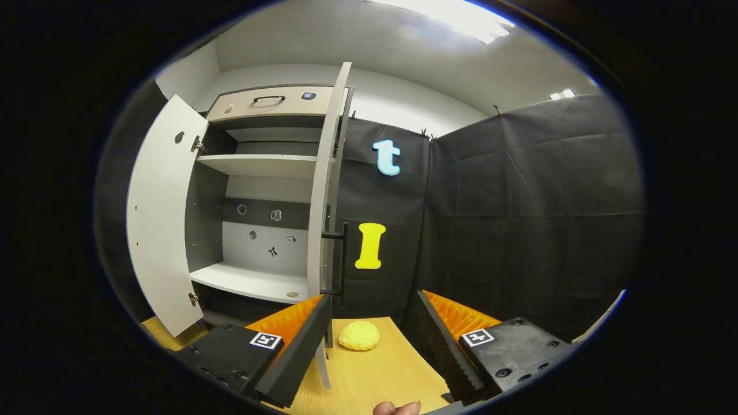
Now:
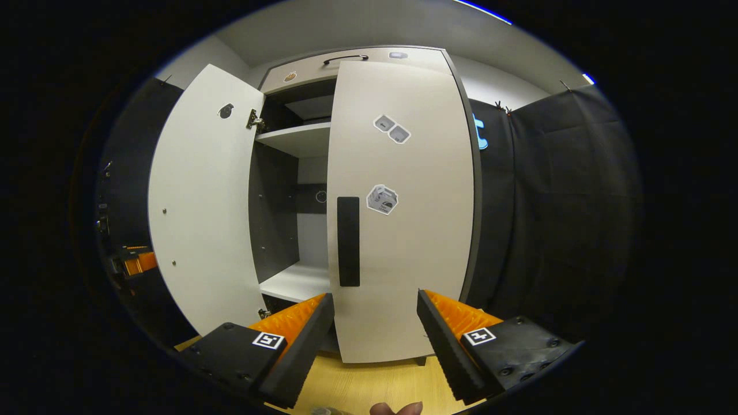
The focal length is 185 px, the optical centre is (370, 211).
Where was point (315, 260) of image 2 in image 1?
[238, 261]
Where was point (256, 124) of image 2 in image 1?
[198, 148]
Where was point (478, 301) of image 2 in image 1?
[391, 311]
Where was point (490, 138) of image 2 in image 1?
[405, 164]
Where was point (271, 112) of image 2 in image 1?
[212, 135]
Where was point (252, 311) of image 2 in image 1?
[184, 294]
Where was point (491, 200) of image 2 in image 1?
[398, 220]
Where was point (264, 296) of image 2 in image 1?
[193, 283]
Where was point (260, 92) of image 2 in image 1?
[206, 120]
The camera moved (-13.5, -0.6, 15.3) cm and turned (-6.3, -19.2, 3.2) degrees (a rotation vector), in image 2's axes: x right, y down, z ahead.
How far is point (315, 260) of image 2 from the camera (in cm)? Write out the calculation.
Same point in image 1: (238, 261)
Lens distortion: too large to triangulate
Estimated depth ≈ 66.5 cm
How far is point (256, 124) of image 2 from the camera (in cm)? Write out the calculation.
Same point in image 1: (198, 148)
Lens distortion: too large to triangulate
Estimated depth ≈ 33.5 cm
